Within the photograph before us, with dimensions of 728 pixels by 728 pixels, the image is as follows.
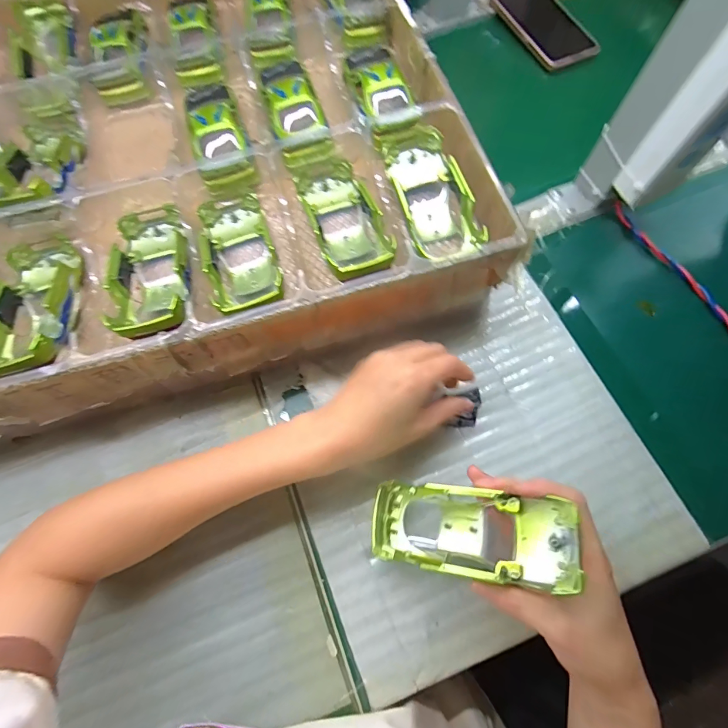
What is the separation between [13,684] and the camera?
0.570 feet

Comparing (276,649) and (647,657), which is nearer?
(276,649)

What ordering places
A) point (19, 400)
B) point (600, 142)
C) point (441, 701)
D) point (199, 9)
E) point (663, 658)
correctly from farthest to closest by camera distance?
point (663, 658), point (199, 9), point (600, 142), point (441, 701), point (19, 400)

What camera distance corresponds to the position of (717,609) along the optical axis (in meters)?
0.823

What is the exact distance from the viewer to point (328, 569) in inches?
11.27

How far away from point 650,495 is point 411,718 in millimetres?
239

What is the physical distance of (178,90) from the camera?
35.2 cm

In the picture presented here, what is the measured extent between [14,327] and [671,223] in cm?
63.1

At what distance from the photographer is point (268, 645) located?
0.895ft

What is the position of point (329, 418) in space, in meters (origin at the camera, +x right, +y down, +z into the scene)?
(-0.024, 0.039, 0.264)

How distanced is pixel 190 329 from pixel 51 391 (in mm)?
110

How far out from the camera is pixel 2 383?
241 millimetres

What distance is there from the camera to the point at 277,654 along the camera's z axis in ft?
0.885

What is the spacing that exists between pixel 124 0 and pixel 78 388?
0.444 meters

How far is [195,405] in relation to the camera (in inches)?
13.12

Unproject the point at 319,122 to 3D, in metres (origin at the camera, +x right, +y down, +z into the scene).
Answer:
(-0.040, -0.220, 0.337)

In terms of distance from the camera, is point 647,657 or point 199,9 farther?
point 647,657

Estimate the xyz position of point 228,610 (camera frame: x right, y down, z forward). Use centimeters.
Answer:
(-10.4, 18.9, 28.4)

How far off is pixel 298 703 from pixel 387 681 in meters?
0.064

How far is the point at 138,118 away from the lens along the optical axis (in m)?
0.389

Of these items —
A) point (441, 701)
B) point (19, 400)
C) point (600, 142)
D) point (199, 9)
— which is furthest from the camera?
point (199, 9)

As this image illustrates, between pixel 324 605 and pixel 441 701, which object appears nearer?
pixel 324 605

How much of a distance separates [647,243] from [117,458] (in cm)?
54.4
